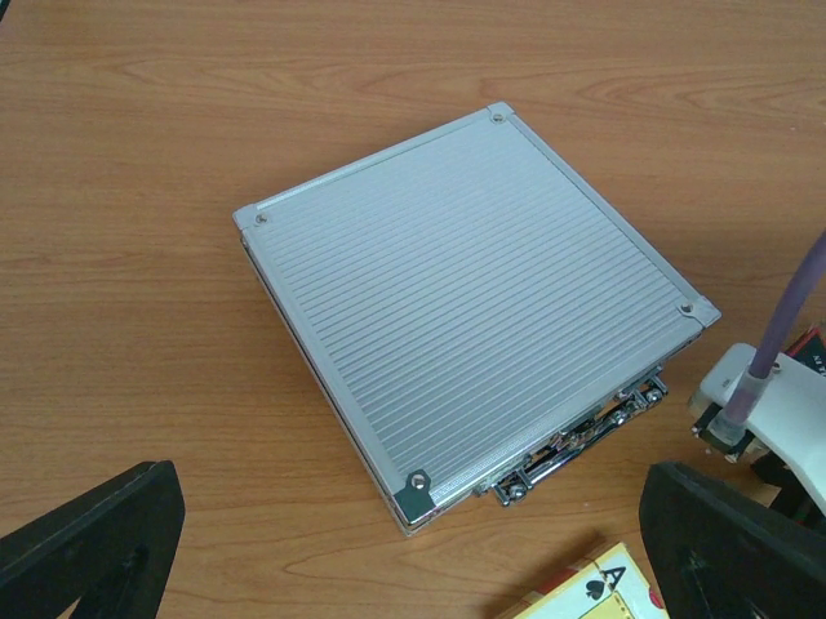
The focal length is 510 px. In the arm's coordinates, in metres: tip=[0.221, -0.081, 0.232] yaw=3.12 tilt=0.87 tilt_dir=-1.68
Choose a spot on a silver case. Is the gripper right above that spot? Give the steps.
Silver case: at (469, 302)
Going straight down, the gripper lands at: (374, 527)
Gap right in the image: about 0.047 m
Gap up in the image: about 0.112 m
Image right, in the arm's axes = (cos(yaw), sin(yaw)) = (cos(3.12), sin(3.12)) = (-1.000, 0.022)
Image up, in the arm's axes = (-sin(yaw), cos(yaw)) = (-0.022, -1.000)
Move = gap right * image right + gap up * image up = 0.047 * (-1.000, 0.022) + 0.112 * (-0.022, -1.000) = (-0.049, -0.111) m
Target = tip + move = (0.221, -0.081) + (-0.049, -0.111) = (0.172, -0.192) m
Length of the move = sqrt((-0.049)^2 + (-0.111)^2) = 0.121 m
Lined up (within 0.02 m)? 0.121 >= 0.02, so no
